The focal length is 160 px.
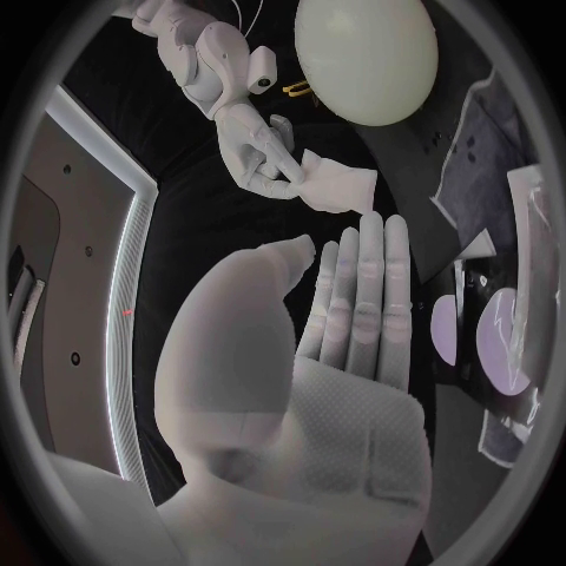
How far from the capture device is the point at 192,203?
0.889 m

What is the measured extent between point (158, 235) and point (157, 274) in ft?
0.871

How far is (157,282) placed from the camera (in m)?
0.849

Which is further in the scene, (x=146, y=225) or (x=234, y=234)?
(x=146, y=225)

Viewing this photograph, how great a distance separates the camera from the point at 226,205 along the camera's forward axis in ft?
2.608

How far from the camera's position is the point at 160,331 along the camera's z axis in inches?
29.93

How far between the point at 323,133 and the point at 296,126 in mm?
174

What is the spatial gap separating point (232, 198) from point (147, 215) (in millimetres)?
910

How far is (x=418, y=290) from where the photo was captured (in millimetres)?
240

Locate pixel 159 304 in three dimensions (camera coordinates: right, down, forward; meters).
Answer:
(-0.769, 0.102, 0.803)

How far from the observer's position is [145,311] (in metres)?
0.834

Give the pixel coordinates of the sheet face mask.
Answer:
(340, 184)

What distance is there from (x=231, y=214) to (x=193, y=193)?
40.5 centimetres

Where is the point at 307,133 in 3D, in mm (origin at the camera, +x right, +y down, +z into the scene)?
(121, -666, 737)

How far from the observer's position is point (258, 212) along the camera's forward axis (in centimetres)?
73.0

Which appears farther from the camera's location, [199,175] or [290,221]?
[199,175]

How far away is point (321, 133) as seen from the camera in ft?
2.344
